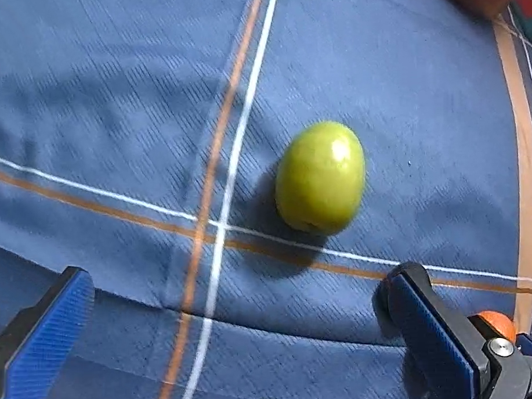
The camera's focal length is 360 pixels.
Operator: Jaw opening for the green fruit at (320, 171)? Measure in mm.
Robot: 37 millimeters
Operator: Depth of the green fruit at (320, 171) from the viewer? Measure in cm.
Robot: 13.8 centimeters
